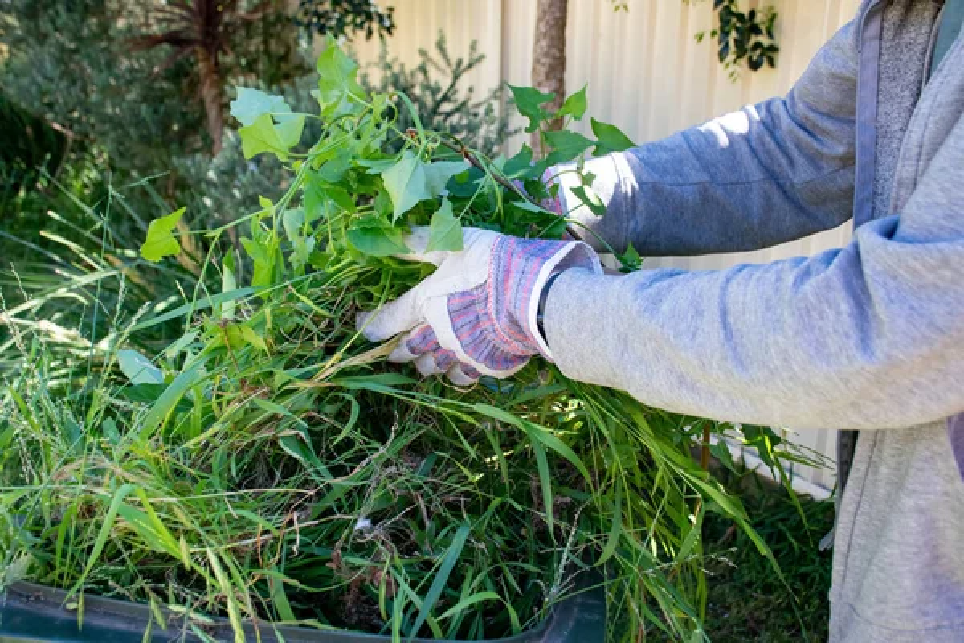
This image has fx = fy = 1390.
The green leaf at (441, 577) sits 1.27 meters from the camera.
From the lens, the glove cuff at (542, 280) is about 1.25 meters away.
From the viewpoint of this photo, the gardening glove at (474, 304) is 1.29 meters away.
A straight line from the green leaf at (441, 577) to the glove cuff at (542, 280) would be 0.29 meters long.
